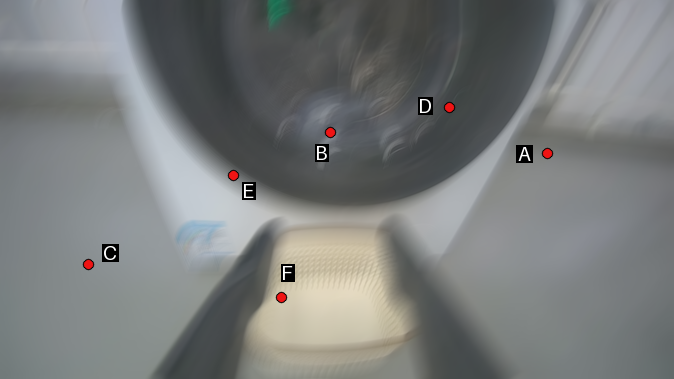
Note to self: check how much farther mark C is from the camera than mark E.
About 159 mm.

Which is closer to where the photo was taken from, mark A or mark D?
Mark D, I think.

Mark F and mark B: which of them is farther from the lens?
My answer is mark F.

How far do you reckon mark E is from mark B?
Looks like 171 mm.

